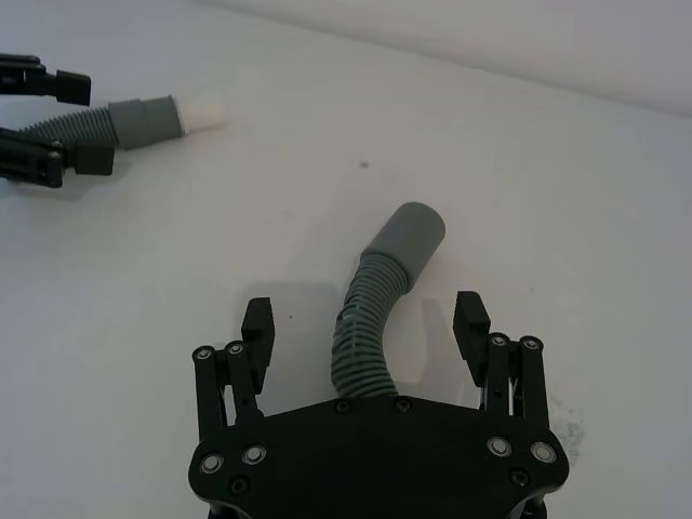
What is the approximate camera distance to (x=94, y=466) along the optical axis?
18.3cm

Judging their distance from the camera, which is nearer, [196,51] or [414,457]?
[414,457]

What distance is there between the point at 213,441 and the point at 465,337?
101mm

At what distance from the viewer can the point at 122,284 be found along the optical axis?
235 millimetres

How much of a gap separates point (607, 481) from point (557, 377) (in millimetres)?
49

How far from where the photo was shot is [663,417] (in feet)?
0.69

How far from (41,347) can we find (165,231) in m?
0.09

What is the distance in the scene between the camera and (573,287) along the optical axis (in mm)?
250

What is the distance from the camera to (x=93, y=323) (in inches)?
8.69

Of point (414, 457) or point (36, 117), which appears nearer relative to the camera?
point (414, 457)

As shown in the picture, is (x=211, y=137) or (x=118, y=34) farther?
(x=118, y=34)

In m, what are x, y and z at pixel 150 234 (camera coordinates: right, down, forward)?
(-0.119, -0.015, 0.256)

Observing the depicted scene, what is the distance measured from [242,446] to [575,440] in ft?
0.55

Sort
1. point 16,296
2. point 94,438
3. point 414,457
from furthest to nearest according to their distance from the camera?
point 16,296
point 94,438
point 414,457

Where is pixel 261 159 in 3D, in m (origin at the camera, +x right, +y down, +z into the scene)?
(-0.061, -0.070, 0.299)

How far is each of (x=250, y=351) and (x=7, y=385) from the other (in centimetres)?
13.9

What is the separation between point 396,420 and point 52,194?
26.9 cm

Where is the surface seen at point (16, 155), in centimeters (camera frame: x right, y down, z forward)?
(-17.4, -5.5, 22.1)

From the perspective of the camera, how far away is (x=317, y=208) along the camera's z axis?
275 mm

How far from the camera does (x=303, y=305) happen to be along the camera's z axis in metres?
0.23

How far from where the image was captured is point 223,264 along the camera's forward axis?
24.6cm

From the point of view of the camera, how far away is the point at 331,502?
9.4 centimetres

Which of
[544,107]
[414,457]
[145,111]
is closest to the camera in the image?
[414,457]
